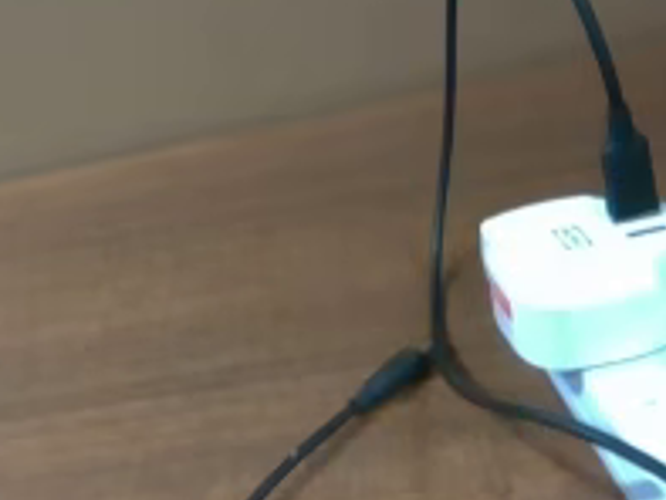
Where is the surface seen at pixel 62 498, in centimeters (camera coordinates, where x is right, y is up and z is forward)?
(-9.5, -8.8, 38.2)

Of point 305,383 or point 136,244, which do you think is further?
point 136,244

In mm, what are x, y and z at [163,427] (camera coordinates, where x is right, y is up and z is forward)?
(-64, -66, 411)

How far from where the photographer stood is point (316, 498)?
1.210ft

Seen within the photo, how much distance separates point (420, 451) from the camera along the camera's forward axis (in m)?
0.38

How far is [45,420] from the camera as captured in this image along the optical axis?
0.42m

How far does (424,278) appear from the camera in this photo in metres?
0.47

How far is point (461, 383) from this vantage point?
408mm

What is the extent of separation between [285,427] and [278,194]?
17.5 cm

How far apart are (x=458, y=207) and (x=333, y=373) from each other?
0.406 feet

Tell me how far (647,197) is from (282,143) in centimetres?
26.2

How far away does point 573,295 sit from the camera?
35.4 cm

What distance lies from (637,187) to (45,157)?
1.188ft

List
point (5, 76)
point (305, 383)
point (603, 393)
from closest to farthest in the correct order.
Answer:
1. point (603, 393)
2. point (305, 383)
3. point (5, 76)

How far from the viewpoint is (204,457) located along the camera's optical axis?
0.39 metres

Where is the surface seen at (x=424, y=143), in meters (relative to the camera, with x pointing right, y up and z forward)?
(0.042, 0.054, 0.571)

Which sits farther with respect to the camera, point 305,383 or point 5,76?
point 5,76

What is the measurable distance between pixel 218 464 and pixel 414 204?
179 mm

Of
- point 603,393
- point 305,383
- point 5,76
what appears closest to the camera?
point 603,393

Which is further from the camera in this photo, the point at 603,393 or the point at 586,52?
the point at 586,52

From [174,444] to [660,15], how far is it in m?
0.38

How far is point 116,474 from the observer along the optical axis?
0.39 m

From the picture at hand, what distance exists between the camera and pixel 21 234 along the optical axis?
561 mm
